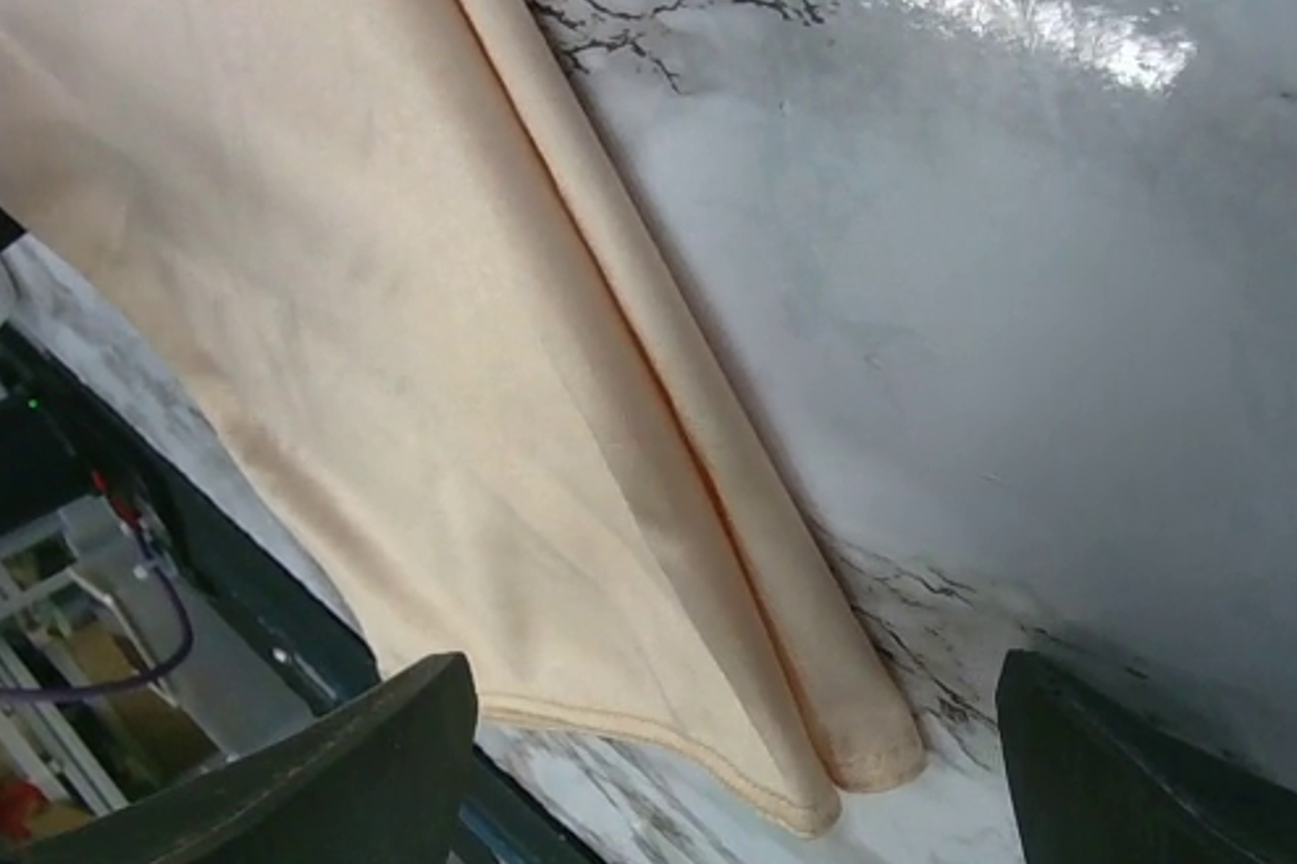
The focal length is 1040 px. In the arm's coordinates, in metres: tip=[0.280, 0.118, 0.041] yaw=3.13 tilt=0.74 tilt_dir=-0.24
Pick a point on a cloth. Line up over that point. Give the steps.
Cloth: pixel (297, 127)
Spot straight below the gripper: (853, 575)
Offset right in the image ≈ -0.134 m
Offset up in the image ≈ 0.042 m
Image right, in the arm's axes = (cos(yaw), sin(yaw)) = (cos(3.13), sin(3.13)) = (-1.000, 0.012)
Image up, in the arm's axes = (-sin(yaw), cos(yaw)) = (-0.012, -1.000)
Move = offset right * image right + offset up * image up = -0.134 * (-1.000, 0.012) + 0.042 * (-0.012, -1.000) = (0.133, -0.044) m
Goal = tip + move = (0.280, 0.118) + (0.133, -0.044) = (0.413, 0.074) m
Length of the move = sqrt(0.133^2 + (-0.044)^2) = 0.140 m
Lined up before moving (within 0.02 m)? 0.140 >= 0.02, so no
